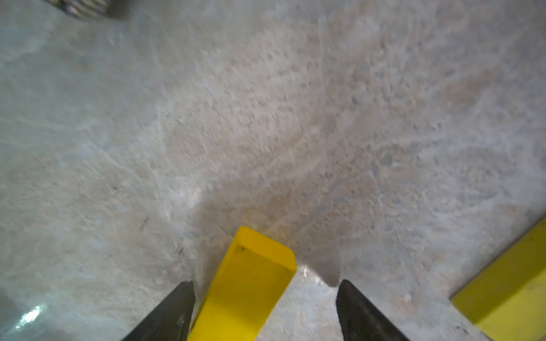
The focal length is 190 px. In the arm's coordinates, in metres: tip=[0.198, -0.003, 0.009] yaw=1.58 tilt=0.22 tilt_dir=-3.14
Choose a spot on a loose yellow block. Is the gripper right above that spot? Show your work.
Loose yellow block: pixel (248, 289)
Spot straight below the gripper: (265, 286)
Offset right in the image ≈ -0.007 m
Offset up in the image ≈ 0.010 m
Image right, in the arm's axes = (cos(yaw), sin(yaw)) = (cos(1.58), sin(1.58)) = (-0.009, 1.000)
Image up, in the arm's axes = (-sin(yaw), cos(yaw)) = (-1.000, -0.009)
Move = offset right * image right + offset up * image up = -0.007 * (-0.009, 1.000) + 0.010 * (-1.000, -0.009) = (-0.010, -0.007) m
New position = tip + move = (0.198, -0.003) + (-0.010, -0.007) = (0.188, -0.010) m
Distance to move = sqrt((-0.010)^2 + (-0.007)^2) = 0.012 m
Lined up (within 0.02 m)? 0.012 < 0.02, so yes
